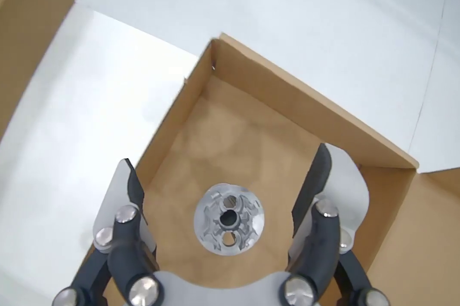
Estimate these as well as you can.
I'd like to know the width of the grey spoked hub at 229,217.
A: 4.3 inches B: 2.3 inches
B
